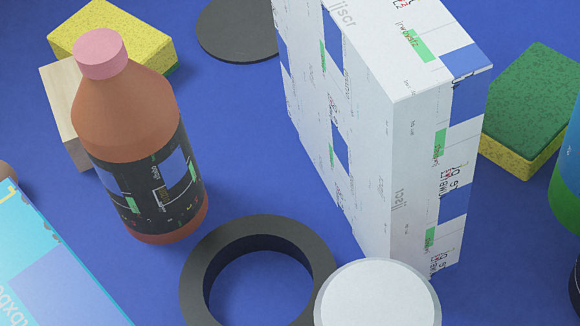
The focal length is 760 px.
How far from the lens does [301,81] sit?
0.53 meters

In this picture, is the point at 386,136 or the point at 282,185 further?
the point at 282,185

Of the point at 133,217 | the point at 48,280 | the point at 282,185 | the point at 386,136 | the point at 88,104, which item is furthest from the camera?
the point at 282,185

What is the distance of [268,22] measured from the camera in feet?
2.27

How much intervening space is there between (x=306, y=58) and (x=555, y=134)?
0.20 m

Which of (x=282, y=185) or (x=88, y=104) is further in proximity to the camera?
(x=282, y=185)

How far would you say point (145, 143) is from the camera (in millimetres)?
475

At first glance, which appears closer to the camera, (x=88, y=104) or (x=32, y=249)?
(x=32, y=249)

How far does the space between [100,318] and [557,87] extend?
0.46m

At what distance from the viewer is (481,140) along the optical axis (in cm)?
57.5

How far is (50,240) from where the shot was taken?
22.3cm

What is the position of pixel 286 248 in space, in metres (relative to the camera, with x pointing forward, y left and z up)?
(0.545, 0.003, -0.062)

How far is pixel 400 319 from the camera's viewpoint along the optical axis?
15.18 inches

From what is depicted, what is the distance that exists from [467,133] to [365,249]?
0.16m

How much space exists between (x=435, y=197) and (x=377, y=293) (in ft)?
0.26

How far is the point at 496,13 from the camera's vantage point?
67.7 cm

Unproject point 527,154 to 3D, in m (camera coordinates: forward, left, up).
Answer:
(0.546, -0.171, 0.006)

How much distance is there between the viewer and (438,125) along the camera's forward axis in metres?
0.39

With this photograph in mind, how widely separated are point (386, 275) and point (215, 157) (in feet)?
0.81

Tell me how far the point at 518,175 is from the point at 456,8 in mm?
190

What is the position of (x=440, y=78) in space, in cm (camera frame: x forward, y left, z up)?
(36.3, -7.2, 4.0)

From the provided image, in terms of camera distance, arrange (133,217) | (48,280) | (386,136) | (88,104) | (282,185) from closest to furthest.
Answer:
(48,280), (386,136), (88,104), (133,217), (282,185)

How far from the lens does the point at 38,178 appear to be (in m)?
0.62
